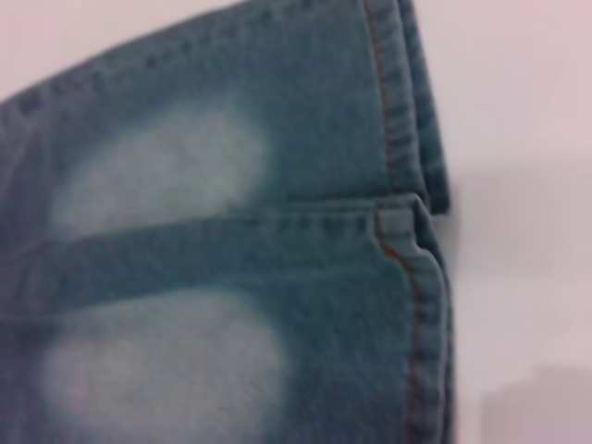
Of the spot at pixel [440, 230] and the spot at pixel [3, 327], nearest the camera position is the spot at pixel [440, 230].
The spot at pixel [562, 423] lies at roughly 213 mm from the camera.
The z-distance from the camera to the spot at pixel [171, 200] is 339 mm.
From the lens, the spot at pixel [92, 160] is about 383 mm away.
